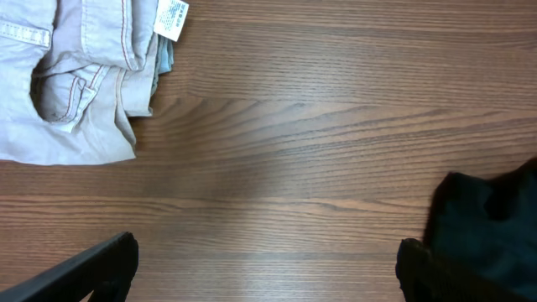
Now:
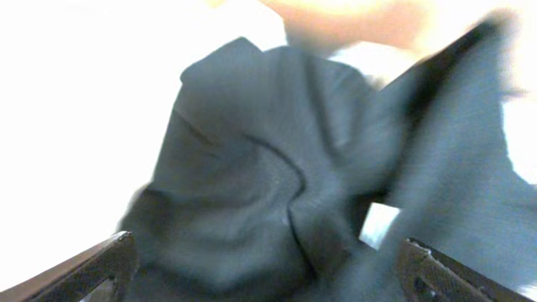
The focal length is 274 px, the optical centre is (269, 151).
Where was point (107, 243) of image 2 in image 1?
on the gripper
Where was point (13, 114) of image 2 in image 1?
out of view
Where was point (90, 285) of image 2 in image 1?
on the gripper
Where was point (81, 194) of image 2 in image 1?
out of view
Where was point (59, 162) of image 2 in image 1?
out of view
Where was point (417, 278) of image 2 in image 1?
on the gripper
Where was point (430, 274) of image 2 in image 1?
on the gripper
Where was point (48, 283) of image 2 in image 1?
on the gripper
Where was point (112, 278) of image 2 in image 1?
on the gripper
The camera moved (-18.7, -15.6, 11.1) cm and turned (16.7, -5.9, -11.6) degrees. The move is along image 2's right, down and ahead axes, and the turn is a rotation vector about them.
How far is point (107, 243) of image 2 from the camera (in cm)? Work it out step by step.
In image 1: it moves with the camera, so can't triangulate
Depth by eye ≈ 8.0 cm
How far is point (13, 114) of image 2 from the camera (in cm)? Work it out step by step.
In image 1: out of view, so can't triangulate
Depth by eye ≈ 27.8 cm
